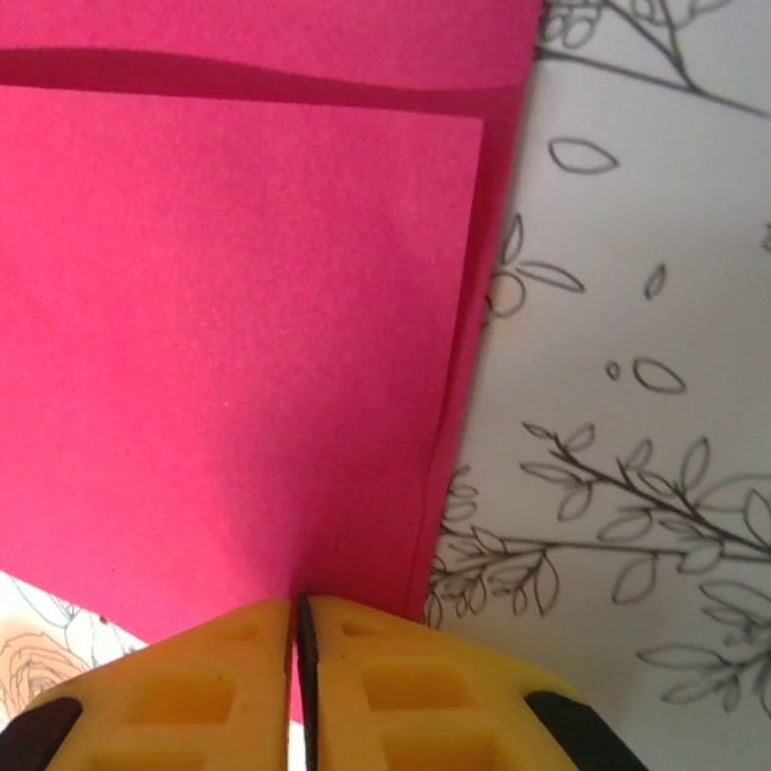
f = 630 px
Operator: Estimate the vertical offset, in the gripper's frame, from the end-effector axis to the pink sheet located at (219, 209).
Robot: 0.059 m up
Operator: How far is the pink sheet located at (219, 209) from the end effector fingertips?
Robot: 0.060 m
